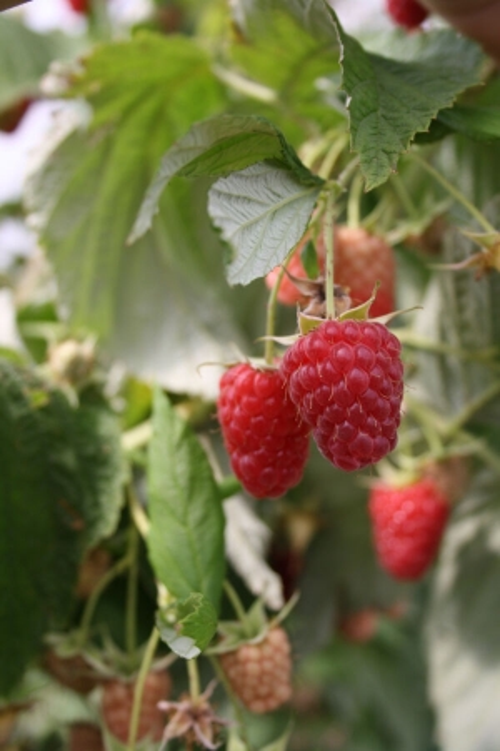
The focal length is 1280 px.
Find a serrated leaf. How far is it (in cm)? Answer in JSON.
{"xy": [107, 211], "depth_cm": 31.5}
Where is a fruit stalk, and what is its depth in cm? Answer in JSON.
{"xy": [329, 256], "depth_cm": 21.3}
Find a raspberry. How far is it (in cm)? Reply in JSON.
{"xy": [347, 389], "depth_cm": 20.8}
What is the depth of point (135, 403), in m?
0.313
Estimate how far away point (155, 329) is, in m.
0.335
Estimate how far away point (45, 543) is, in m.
0.275
